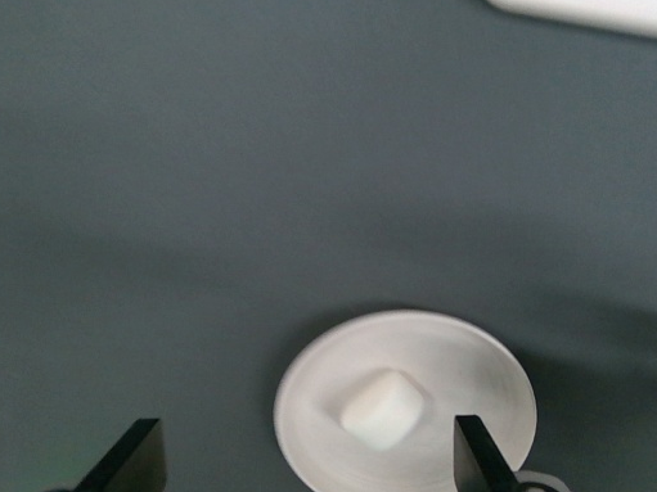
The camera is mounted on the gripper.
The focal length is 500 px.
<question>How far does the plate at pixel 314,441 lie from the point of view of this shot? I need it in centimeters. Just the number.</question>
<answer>39.3</answer>
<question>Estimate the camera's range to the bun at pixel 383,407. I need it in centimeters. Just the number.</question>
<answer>38.9</answer>
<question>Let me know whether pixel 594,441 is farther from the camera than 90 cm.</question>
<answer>no</answer>
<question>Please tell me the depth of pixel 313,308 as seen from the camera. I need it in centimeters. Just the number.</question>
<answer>37.3</answer>
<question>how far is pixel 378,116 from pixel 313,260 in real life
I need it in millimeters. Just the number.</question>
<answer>110</answer>
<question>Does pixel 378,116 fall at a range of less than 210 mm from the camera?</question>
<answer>no</answer>
